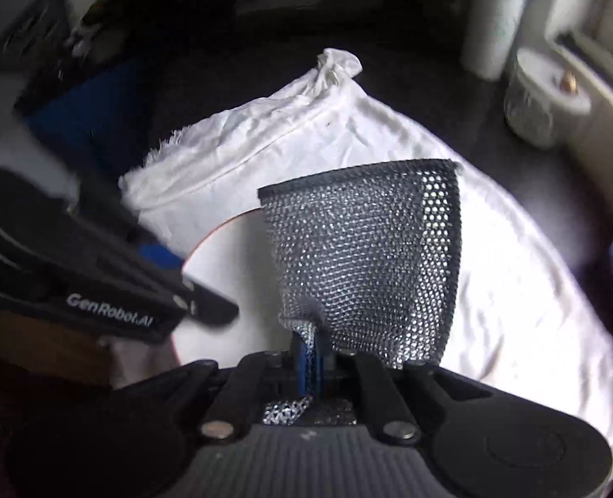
the surface at (x=499, y=136) camera depth: 295 millimetres
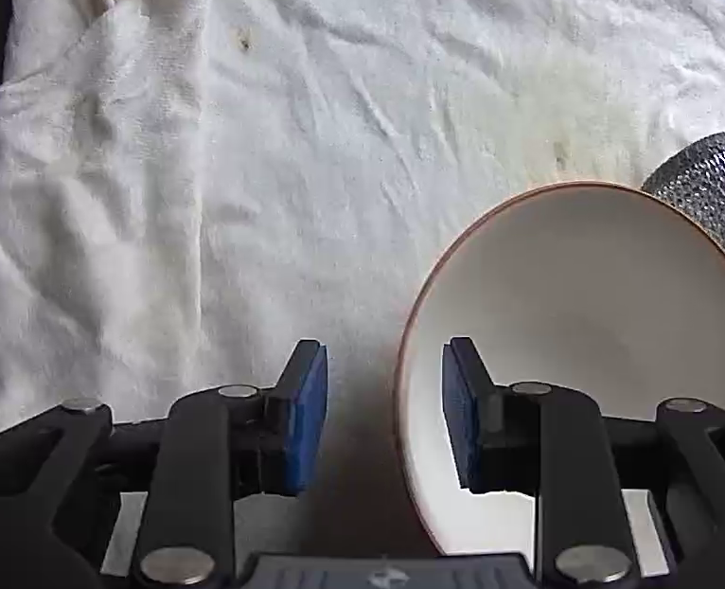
the surface at (x=373, y=446) camera depth: 218 millimetres
